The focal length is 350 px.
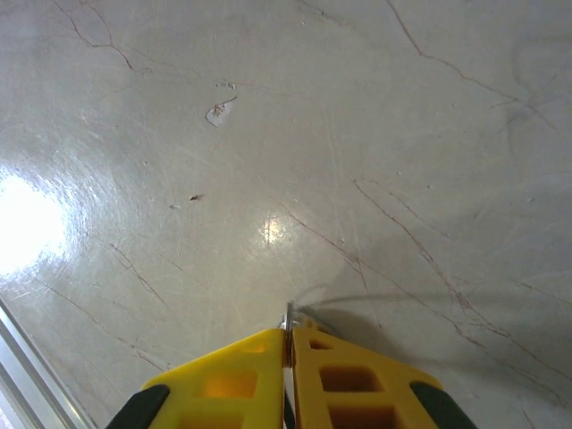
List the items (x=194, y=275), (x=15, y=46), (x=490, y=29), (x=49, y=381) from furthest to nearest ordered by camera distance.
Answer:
(x=49, y=381), (x=15, y=46), (x=194, y=275), (x=490, y=29)

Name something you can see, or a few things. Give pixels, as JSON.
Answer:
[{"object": "keyring", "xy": [288, 315]}]

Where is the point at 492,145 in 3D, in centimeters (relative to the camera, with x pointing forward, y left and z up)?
(7.2, -4.4, 1.5)

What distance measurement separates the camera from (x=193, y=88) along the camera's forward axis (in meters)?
0.103

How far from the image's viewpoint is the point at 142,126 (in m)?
0.116

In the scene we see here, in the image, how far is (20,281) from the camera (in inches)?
6.88

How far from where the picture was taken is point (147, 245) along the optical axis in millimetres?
126

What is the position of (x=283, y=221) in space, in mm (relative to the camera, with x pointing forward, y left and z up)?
(99, -1, -2)

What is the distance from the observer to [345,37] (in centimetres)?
8.1

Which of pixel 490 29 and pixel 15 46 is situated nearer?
pixel 490 29

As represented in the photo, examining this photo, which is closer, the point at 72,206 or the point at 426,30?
the point at 426,30

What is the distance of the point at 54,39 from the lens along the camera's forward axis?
0.128 meters

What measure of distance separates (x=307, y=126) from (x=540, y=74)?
49mm

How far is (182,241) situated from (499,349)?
94 mm

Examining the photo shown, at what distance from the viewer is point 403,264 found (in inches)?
3.37

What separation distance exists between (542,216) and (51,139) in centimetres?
16.4

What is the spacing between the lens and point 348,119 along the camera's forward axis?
0.085 m

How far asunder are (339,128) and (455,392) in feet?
0.234
